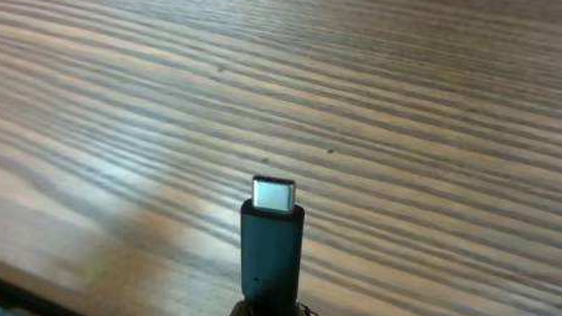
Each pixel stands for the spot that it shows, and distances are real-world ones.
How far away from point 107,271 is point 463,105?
25.4 cm

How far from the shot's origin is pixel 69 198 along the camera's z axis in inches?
10.75

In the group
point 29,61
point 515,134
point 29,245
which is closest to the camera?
point 515,134

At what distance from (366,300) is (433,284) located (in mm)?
38

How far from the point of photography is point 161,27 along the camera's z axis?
21.3 cm

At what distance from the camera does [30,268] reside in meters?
0.311

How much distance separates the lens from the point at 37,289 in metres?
0.317

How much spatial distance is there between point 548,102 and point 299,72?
0.353 feet

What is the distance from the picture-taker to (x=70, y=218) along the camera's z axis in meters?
0.279

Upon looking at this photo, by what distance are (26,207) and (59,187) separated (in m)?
0.042

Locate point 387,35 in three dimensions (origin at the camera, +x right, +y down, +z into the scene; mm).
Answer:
(47, -54, 181)

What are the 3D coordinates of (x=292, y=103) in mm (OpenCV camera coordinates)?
(6, -27, 204)

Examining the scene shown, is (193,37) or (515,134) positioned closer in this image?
(515,134)

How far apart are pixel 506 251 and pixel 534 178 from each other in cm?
3.9

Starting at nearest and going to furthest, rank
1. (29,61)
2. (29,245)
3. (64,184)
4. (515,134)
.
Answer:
(515,134)
(29,61)
(64,184)
(29,245)

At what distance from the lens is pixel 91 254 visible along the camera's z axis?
0.931 feet

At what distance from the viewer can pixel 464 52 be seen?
0.572 ft

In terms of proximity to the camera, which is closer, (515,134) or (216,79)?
(515,134)

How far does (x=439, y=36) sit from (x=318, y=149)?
7.5 cm

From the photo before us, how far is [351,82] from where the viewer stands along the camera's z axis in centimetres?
19.2

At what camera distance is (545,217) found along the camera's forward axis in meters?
0.184

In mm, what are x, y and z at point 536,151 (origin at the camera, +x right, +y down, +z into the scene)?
(110, -3, 177)

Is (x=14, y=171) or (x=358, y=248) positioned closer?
(x=358, y=248)
